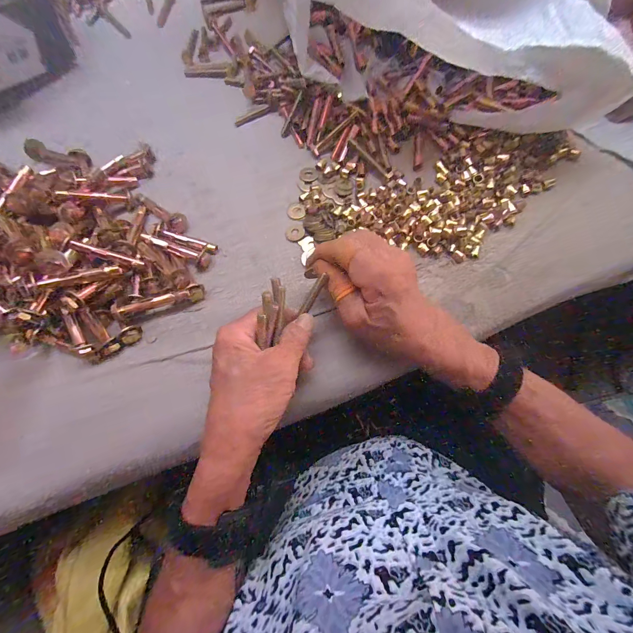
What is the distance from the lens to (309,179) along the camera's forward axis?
1.103ft

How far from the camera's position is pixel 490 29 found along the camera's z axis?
26.6cm

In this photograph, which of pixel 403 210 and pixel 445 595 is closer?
pixel 445 595

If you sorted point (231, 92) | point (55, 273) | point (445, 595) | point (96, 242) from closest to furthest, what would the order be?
point (445, 595) < point (55, 273) < point (96, 242) < point (231, 92)

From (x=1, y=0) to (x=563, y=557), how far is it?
0.691m

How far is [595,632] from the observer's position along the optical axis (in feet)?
0.521

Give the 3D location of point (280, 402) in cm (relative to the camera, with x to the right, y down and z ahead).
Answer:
(-2.4, 5.7, 20.2)

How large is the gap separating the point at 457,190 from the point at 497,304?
127mm

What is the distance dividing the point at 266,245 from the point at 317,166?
0.111m

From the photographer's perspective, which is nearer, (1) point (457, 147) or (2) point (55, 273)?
(2) point (55, 273)

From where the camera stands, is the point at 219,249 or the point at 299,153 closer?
the point at 219,249

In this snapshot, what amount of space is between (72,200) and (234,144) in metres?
0.177

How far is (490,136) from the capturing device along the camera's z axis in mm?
332

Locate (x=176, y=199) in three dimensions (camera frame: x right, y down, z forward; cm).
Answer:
(-15.1, -12.7, 32.7)

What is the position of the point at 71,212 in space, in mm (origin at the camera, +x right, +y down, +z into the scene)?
(-226, -96, 279)

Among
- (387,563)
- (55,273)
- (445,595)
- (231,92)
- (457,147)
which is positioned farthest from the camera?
(231,92)

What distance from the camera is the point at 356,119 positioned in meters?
0.340

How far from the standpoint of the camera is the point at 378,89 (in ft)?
1.160

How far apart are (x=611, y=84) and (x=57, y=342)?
21.10 inches

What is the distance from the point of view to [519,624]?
6.25 inches

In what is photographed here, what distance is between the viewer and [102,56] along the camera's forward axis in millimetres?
385

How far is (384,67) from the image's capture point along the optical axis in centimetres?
35.4

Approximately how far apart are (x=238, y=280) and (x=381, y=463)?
23.9cm
